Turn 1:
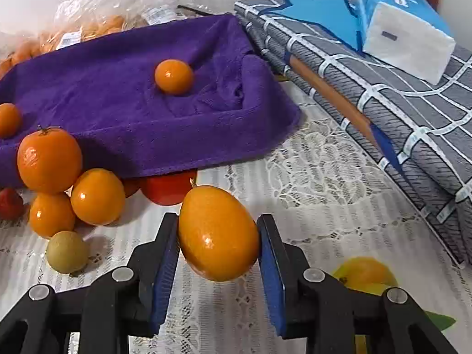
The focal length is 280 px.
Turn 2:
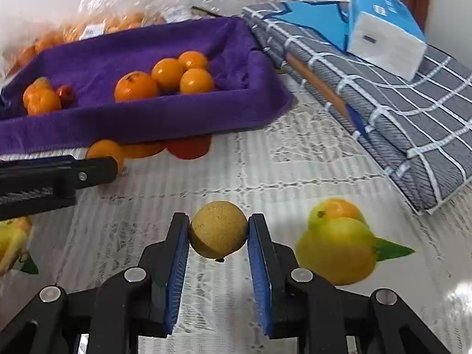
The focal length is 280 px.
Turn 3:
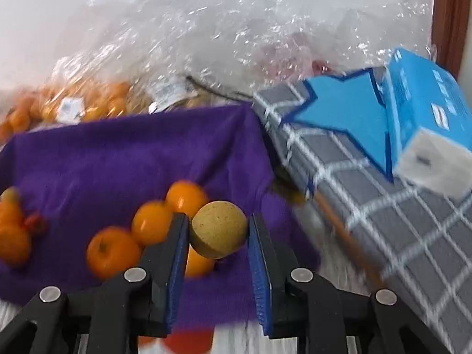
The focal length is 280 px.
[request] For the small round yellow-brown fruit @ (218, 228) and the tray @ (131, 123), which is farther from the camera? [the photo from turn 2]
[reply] The tray.
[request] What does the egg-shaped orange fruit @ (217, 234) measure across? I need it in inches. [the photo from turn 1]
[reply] 1.2 inches.
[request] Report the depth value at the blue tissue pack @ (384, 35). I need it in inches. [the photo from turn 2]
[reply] 9.6 inches.
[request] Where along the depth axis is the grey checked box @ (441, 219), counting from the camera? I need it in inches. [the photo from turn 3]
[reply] 6.7 inches.
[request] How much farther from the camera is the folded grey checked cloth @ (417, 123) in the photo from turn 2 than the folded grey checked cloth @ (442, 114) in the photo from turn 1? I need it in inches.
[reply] 1.1 inches.
